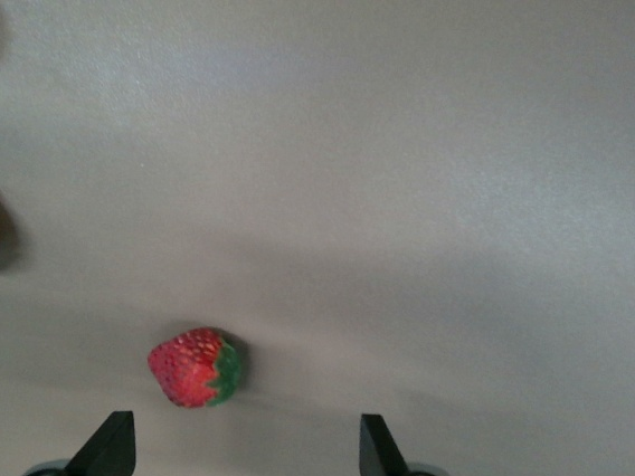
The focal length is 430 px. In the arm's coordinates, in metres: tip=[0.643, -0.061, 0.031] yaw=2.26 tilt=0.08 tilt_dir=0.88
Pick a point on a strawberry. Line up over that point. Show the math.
Strawberry: at (196, 368)
Spot straight below the gripper: (254, 386)
Gap right in the image ~ -0.021 m
Gap up in the image ~ 0.020 m
Image right, in the arm's axes = (cos(yaw), sin(yaw)) = (cos(2.26), sin(2.26)) = (-0.636, 0.772)
Image up, in the arm's axes = (-sin(yaw), cos(yaw)) = (-0.772, -0.636)
Move = gap right * image right + gap up * image up = -0.021 * (-0.636, 0.772) + 0.020 * (-0.772, -0.636) = (-0.002, -0.029) m
Target = tip + move = (0.643, -0.061) + (-0.002, -0.029) = (0.641, -0.090) m
Distance to move = sqrt((-0.002)**2 + (-0.029)**2) = 0.029 m
Lined up before moving (within 0.02 m)? 0.029 >= 0.02, so no
